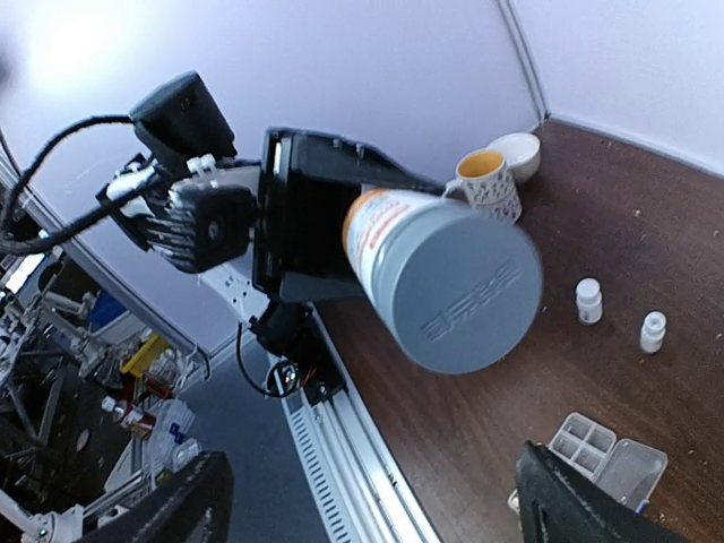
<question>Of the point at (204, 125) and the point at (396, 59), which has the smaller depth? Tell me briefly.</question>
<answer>The point at (204, 125) is nearer the lens.</answer>
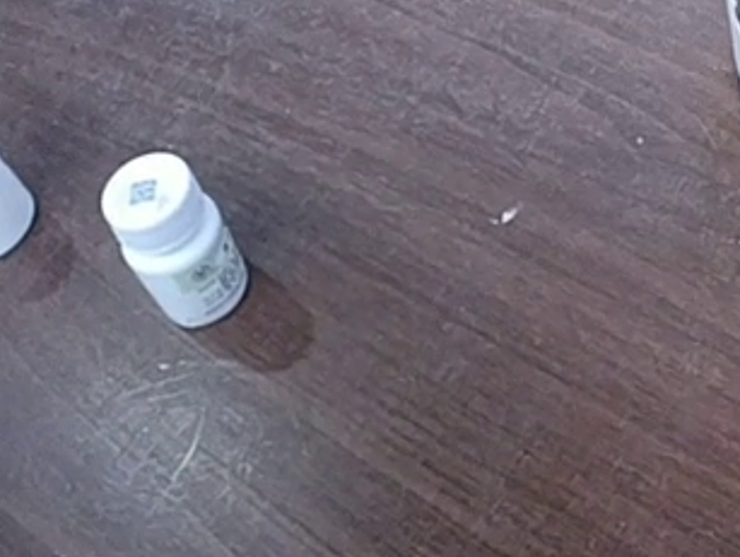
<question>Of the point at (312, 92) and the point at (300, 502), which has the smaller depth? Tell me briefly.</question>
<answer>The point at (300, 502) is nearer the lens.</answer>
